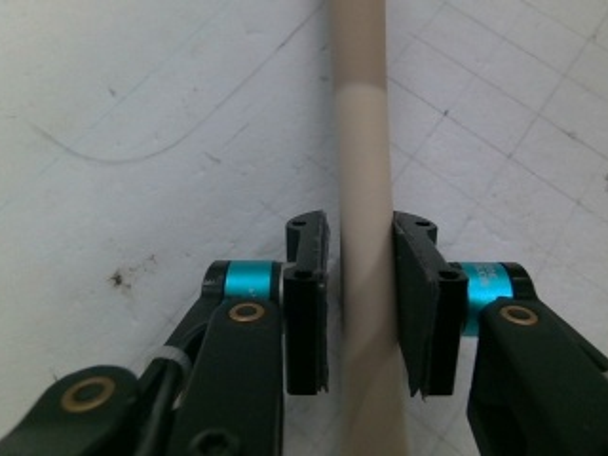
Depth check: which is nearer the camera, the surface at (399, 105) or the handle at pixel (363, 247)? handle at pixel (363, 247)
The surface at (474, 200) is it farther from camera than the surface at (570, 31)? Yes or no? No.
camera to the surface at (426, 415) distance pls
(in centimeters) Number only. 9.4
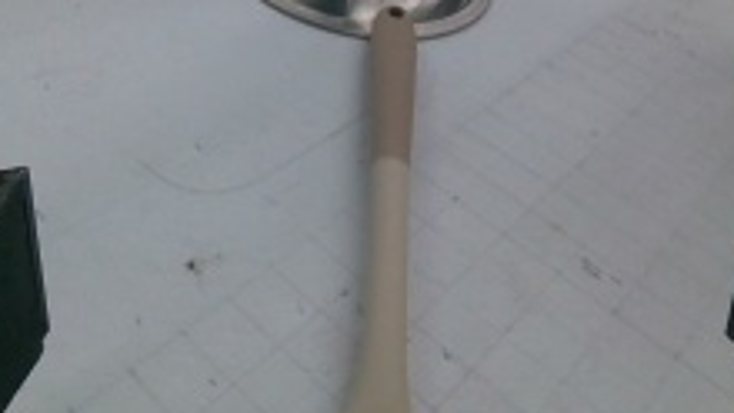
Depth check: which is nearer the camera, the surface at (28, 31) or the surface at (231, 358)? surface at (231, 358)
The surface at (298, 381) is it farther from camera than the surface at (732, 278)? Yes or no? No.
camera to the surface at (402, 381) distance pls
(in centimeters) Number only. 22.3
